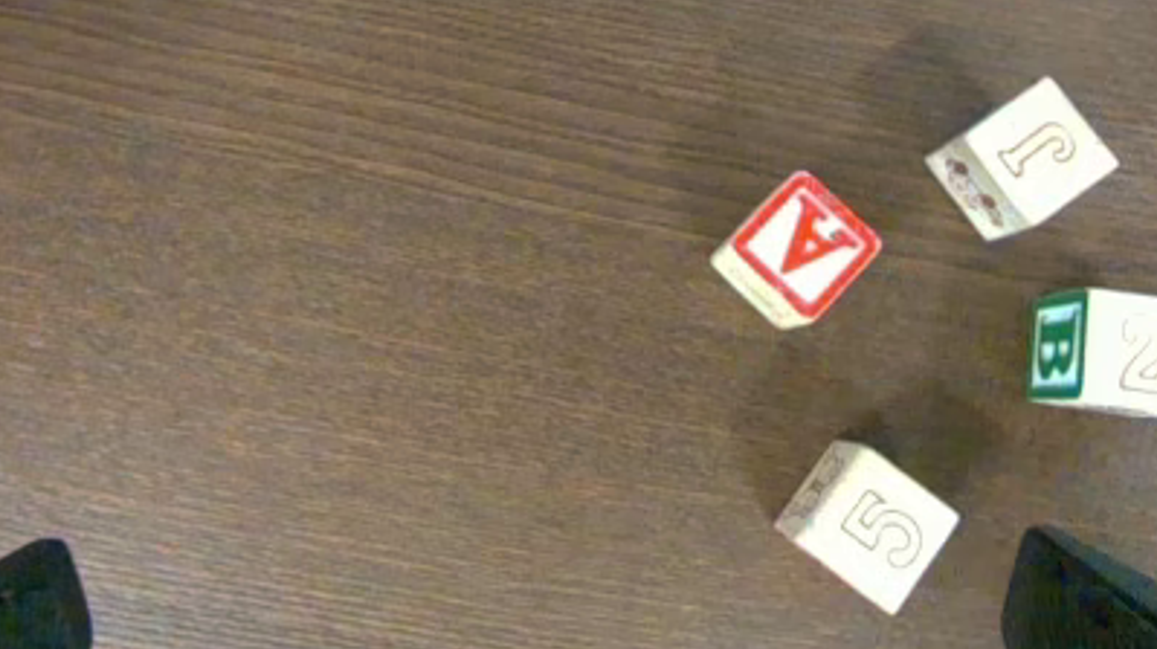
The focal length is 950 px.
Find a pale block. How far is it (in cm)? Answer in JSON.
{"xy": [1120, 340], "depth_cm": 24.2}
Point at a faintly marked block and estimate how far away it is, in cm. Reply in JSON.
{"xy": [862, 517], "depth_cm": 23.5}
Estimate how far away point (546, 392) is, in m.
0.271
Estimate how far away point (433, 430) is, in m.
0.269
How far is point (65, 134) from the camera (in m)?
0.283
